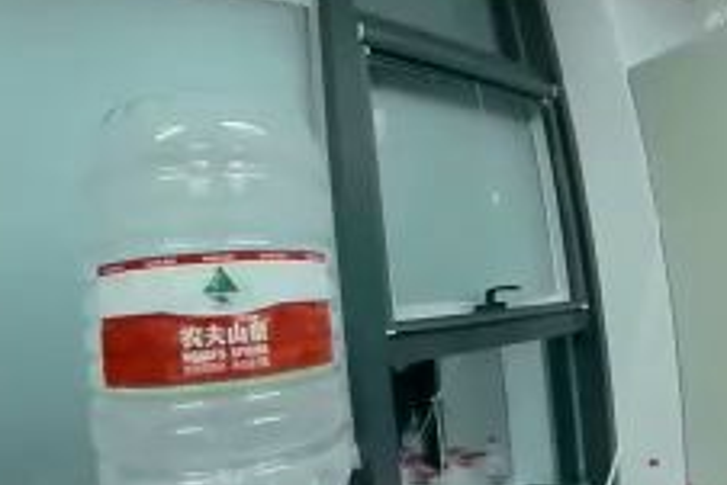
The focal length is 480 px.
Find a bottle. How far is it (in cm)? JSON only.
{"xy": [213, 322], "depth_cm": 34.7}
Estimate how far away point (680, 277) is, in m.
1.343
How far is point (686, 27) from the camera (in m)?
2.059
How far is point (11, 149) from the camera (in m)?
0.782
